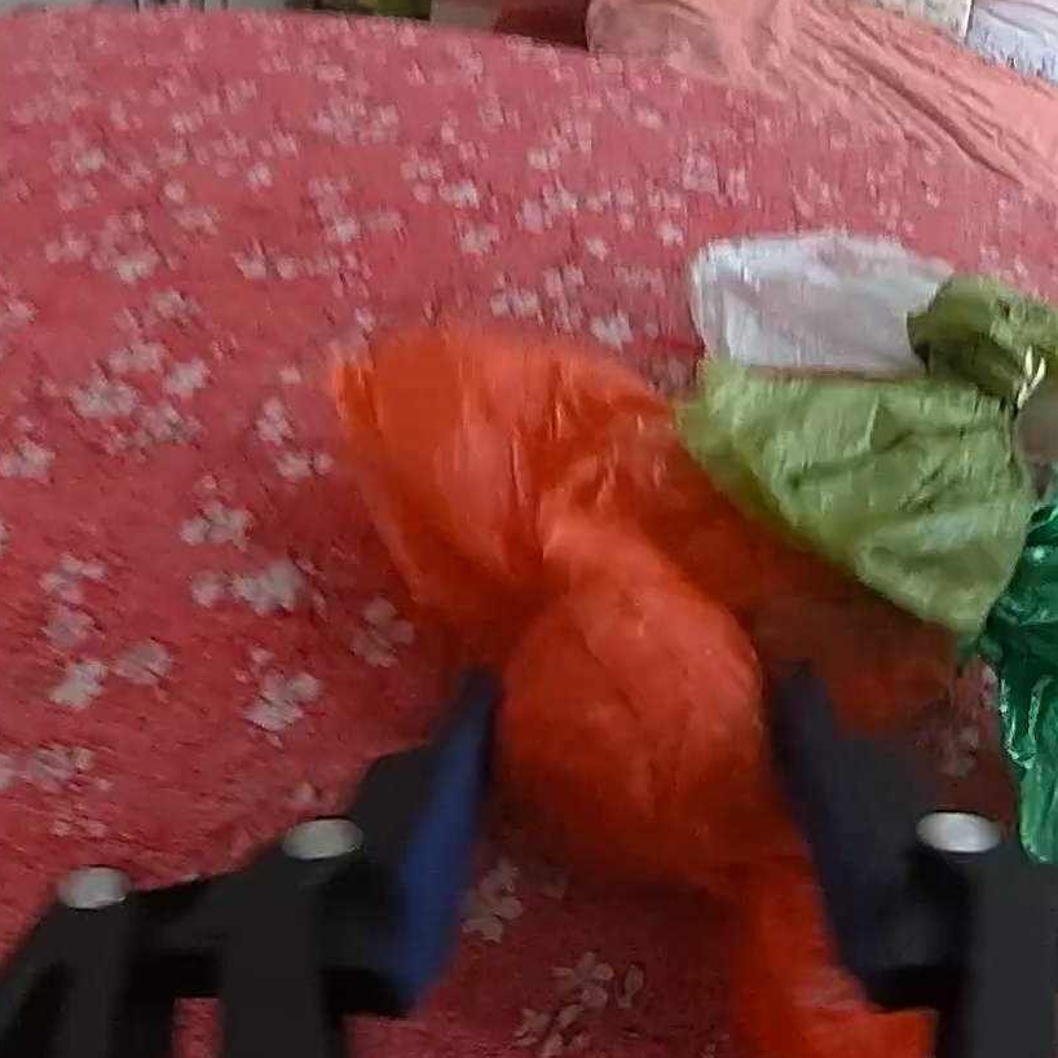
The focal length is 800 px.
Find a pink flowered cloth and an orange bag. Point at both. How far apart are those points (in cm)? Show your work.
Pink flowered cloth: pixel (3, 573), depth ~ 11.8 cm
Orange bag: pixel (542, 510), depth ~ 12.5 cm
Gap across the image ~ 10.9 cm
Depth gap = 12.5 - 11.8 = 0.7 cm
Straight-line distance = sqrt(gap across the image**2 + depth gap**2) = sqrt(10.9**2 + 0.7**2) = 10.9 cm
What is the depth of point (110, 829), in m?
0.099
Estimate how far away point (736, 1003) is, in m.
0.109
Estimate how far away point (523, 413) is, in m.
0.136
